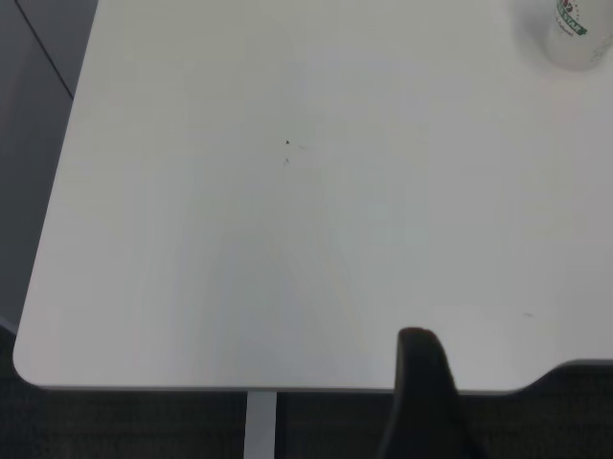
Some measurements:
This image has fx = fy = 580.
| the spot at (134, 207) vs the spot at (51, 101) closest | The spot at (134, 207). |
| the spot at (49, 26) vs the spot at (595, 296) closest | The spot at (595, 296). |
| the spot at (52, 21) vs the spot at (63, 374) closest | The spot at (63, 374). |
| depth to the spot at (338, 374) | 47cm. |
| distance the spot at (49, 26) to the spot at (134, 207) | 59cm. |
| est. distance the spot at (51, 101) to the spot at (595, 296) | 91cm. |
